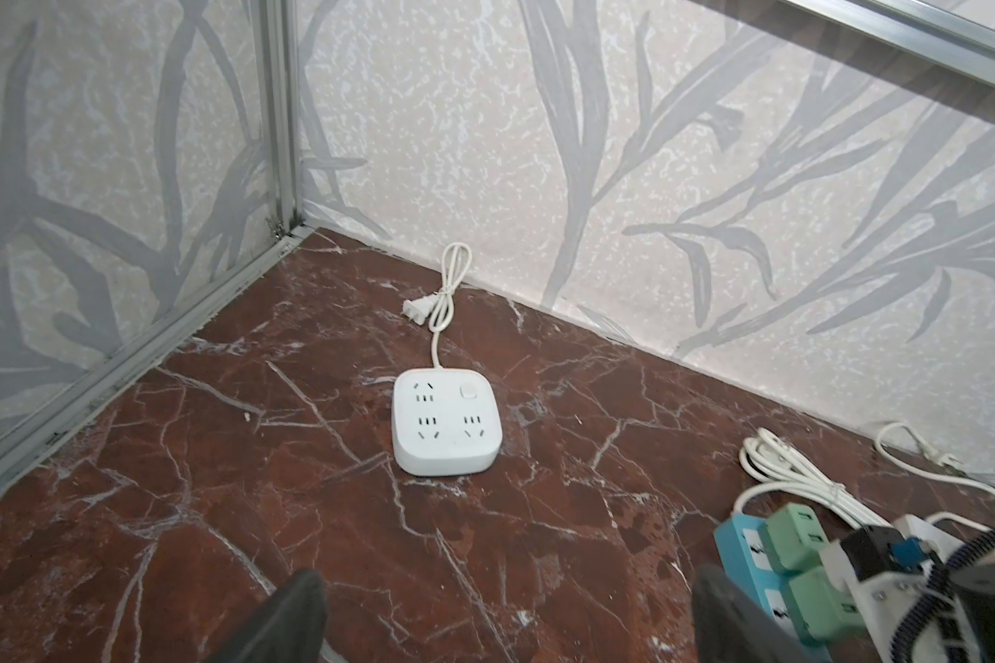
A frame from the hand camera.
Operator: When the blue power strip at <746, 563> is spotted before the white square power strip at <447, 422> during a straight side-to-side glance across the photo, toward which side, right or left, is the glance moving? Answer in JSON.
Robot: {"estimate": "left"}
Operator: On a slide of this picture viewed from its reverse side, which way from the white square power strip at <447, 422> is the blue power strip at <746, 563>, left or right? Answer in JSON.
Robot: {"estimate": "left"}
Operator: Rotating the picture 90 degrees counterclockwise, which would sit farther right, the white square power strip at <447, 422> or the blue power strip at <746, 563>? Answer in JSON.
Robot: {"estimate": "the blue power strip"}
